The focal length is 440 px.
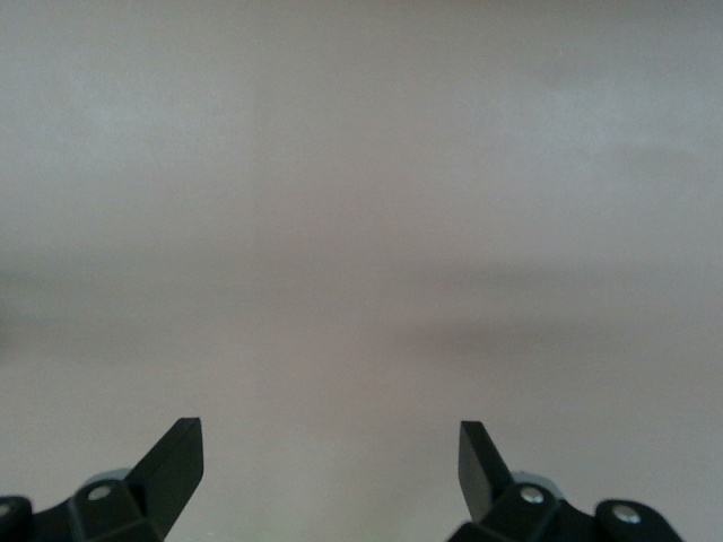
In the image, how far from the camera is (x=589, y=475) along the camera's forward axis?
0.65 m

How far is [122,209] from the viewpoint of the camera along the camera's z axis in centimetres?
51.2

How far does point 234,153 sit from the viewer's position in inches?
19.97

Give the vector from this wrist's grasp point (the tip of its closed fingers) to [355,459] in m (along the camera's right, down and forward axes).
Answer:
(-0.002, 0.201, 0.447)

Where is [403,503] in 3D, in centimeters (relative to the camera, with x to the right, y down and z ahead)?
(5.8, 33.6, 63.3)

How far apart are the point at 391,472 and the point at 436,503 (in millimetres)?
88

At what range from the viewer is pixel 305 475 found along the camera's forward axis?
24.03 inches

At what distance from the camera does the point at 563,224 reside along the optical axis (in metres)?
0.56

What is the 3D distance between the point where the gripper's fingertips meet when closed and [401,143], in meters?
0.42

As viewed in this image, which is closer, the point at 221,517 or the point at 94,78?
the point at 94,78

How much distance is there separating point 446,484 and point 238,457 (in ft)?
0.98

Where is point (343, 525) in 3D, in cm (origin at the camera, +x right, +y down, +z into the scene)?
(-2.9, 37.0, 63.4)

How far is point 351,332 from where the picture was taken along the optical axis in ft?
1.86

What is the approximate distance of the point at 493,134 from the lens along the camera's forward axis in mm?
525

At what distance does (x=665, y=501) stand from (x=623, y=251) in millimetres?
414

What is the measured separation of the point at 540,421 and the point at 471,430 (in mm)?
547

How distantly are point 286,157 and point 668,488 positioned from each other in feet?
2.43

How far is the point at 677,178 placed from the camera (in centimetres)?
55.5

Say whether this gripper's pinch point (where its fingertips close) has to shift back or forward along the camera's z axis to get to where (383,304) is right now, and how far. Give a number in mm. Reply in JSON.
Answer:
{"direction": "forward", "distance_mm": 398}

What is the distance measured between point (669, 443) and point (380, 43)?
692 millimetres

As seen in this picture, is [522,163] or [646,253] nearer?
[522,163]

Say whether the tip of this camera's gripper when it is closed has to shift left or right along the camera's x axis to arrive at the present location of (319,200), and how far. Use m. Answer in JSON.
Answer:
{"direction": "left", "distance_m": 0.043}

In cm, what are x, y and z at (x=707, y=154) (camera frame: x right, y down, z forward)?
(43.7, -15.1, 55.1)

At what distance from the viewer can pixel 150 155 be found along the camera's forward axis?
50.1 cm
